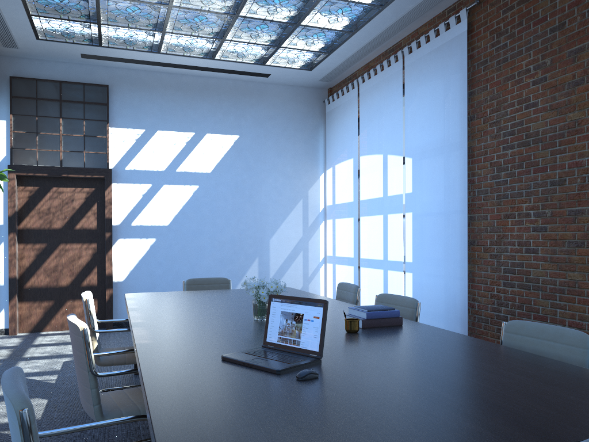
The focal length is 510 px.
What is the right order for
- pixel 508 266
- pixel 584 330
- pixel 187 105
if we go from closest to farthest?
1. pixel 584 330
2. pixel 508 266
3. pixel 187 105

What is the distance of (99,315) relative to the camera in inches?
308

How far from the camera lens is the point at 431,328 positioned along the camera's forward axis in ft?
10.3

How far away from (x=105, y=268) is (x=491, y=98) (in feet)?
19.3

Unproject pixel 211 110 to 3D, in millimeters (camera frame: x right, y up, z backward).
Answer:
(-1347, 2139, -8319)

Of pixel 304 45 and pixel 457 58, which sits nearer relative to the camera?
pixel 457 58

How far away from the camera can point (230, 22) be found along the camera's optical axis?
20.5 feet

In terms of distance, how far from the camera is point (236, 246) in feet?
27.8

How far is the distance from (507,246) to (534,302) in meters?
0.61

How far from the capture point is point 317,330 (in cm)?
234

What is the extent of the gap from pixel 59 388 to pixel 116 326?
3.20 metres

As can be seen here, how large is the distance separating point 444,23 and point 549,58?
160 cm

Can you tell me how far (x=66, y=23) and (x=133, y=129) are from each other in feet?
6.35

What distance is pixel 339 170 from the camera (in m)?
8.39

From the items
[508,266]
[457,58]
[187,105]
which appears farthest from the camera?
[187,105]

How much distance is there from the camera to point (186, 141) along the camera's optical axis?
8.18 metres

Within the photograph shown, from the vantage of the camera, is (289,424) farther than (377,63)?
No

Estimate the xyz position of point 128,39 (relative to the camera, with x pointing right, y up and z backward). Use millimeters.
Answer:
(-2199, 2674, -6754)

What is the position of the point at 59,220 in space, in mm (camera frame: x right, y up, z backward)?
(-3510, 317, -7615)

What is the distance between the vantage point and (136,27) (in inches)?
251

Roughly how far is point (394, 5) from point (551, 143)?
2.51 m

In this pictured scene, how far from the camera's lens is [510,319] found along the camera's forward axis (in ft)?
16.1

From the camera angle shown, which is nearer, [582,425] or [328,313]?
[582,425]
